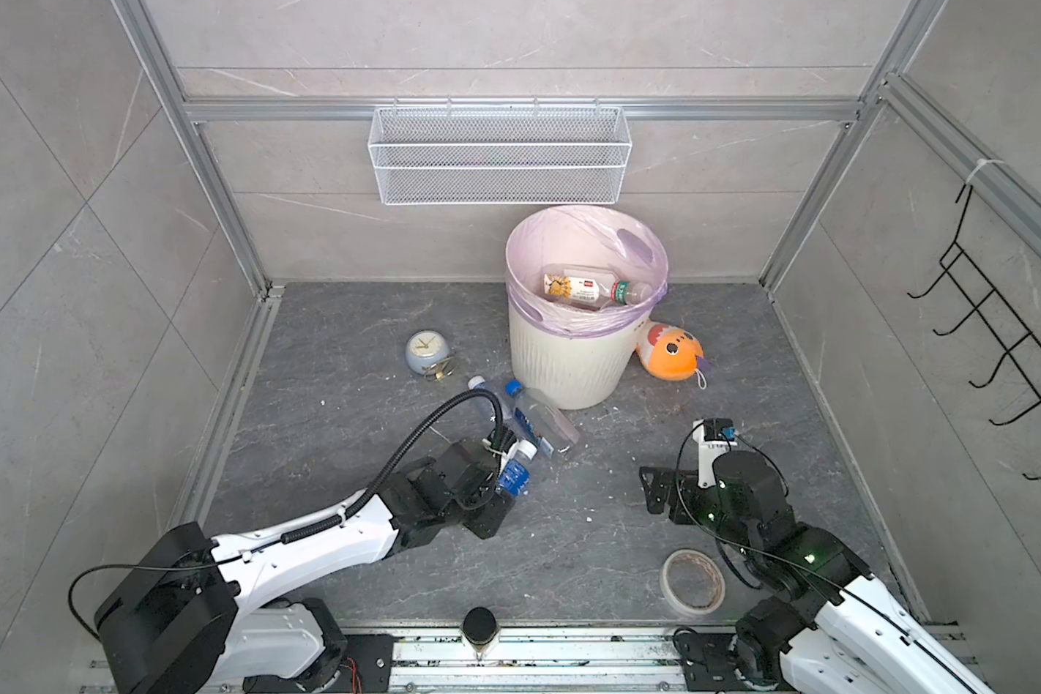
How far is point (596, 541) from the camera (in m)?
0.86
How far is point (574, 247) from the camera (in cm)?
97.8
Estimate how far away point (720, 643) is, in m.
0.77
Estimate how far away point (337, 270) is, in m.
1.24
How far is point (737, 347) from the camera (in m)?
1.12
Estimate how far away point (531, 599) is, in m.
0.81
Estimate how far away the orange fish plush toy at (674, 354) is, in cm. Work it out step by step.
Opposite edges: (667, 380), (682, 329)
True size ~ 10.0 cm
Size in pixels = sqrt((682 - 667)**2 + (380 - 329)**2) = 53 px
Focal length ~ 530 px
Distance from the camera = focal length * true size / size in pixels = 530 * 10.0 / 53 = 100.0 cm
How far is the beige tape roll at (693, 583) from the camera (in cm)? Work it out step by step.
Opposite edges: (661, 583), (725, 583)
True size ~ 10.0 cm
Size in pixels = 725 - 661 = 64 px
Distance from the camera = focal length * true size / size in pixels = 530 * 10.0 / 64 = 82.8 cm
